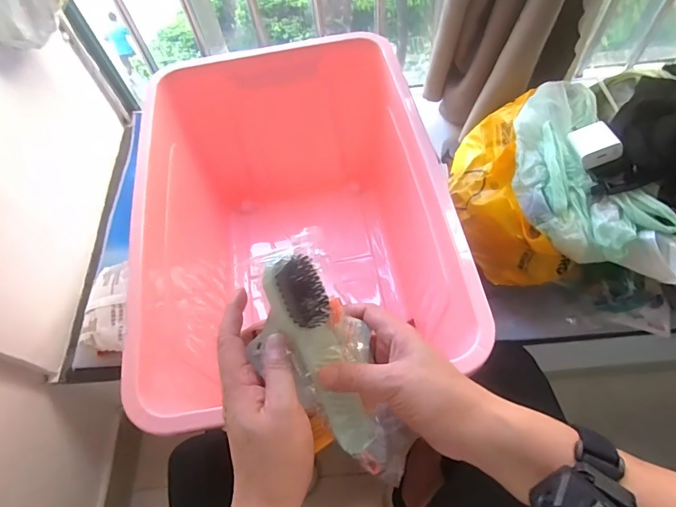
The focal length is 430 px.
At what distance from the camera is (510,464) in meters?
0.30

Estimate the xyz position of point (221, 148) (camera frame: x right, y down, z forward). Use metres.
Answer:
(-0.216, -0.195, 0.787)

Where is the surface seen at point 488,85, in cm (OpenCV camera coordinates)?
(25.7, -28.9, 72.4)

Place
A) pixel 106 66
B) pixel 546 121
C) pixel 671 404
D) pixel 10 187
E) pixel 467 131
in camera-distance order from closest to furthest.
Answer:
1. pixel 546 121
2. pixel 10 187
3. pixel 467 131
4. pixel 106 66
5. pixel 671 404

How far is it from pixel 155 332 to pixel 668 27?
127.8 cm

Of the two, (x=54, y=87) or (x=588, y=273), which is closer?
(x=588, y=273)

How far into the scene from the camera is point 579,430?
296 millimetres

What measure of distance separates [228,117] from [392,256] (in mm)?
383

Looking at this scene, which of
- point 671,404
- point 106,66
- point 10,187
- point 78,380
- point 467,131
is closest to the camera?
point 10,187

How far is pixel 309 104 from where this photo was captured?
77.5 centimetres

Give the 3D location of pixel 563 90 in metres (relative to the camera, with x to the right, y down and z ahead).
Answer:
(0.332, -0.240, 0.621)

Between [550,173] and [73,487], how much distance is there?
3.171ft

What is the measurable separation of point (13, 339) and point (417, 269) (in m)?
0.63

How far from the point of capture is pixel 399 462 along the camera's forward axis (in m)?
0.35

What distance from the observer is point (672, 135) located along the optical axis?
52.0cm

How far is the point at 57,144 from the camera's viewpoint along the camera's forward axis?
77.3cm

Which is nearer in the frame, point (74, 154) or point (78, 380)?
point (78, 380)

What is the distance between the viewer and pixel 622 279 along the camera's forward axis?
2.083 feet

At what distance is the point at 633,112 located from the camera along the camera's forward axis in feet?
1.87

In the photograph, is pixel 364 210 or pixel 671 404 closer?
pixel 364 210

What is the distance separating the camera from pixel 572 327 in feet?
2.39

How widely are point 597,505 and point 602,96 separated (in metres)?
0.59

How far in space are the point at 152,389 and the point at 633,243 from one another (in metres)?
0.61
